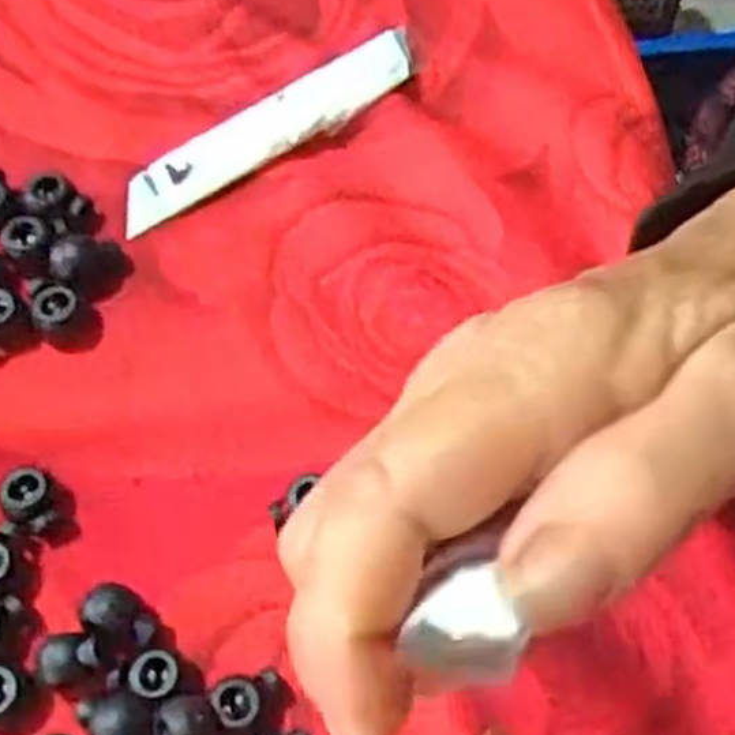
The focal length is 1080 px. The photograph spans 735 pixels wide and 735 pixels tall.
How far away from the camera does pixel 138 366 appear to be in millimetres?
309

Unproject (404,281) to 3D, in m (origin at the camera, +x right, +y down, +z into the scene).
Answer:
(0.011, -0.025, 0.311)

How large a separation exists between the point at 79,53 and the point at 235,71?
0.052 m

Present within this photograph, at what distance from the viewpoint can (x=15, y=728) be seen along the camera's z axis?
0.885 feet

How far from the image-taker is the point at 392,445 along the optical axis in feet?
0.537

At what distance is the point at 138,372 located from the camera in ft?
1.012

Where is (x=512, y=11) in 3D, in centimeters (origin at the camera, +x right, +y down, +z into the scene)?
(4.8, -11.8, 35.8)

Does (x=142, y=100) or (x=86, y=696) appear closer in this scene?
(x=86, y=696)

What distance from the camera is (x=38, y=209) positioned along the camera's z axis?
0.320 meters

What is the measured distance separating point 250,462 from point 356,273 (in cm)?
6.3

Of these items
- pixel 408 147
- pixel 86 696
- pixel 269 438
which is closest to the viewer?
pixel 86 696

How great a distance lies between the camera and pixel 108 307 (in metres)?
0.315

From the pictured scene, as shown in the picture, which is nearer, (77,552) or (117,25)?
(77,552)

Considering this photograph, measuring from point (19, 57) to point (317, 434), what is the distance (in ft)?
0.535

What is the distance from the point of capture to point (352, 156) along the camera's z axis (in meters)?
0.331

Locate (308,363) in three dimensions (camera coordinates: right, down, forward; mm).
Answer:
(-16, -1, 305)

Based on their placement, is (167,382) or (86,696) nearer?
(86,696)

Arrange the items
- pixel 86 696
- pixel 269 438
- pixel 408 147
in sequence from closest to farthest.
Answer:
pixel 86 696, pixel 269 438, pixel 408 147

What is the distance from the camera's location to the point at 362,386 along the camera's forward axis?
30.1 centimetres

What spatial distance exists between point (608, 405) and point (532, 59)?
0.213 metres

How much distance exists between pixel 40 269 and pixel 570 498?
0.657ft

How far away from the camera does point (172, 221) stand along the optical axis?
0.328 meters

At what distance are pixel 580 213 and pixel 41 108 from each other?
17.0 centimetres
